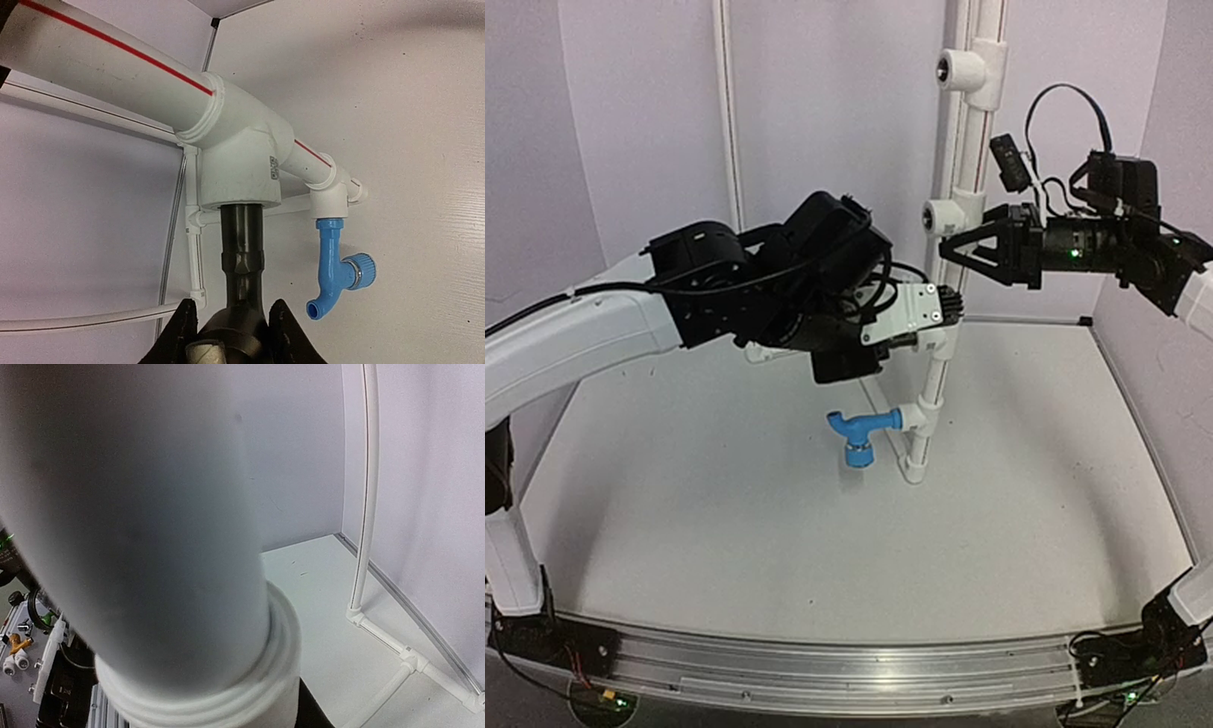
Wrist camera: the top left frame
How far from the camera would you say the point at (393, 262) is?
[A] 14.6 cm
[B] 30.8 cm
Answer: B
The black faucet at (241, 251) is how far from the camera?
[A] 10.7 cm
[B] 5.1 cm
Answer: A
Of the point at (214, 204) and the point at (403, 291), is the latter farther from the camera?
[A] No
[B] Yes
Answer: B
